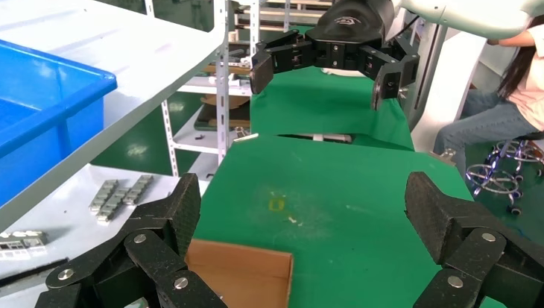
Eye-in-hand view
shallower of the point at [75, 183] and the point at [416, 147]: point at [75, 183]
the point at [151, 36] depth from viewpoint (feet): 2
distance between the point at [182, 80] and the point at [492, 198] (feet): 8
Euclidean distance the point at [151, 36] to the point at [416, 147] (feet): 6
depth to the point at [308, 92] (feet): 5
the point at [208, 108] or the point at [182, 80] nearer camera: point at [182, 80]
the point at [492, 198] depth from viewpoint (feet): 7
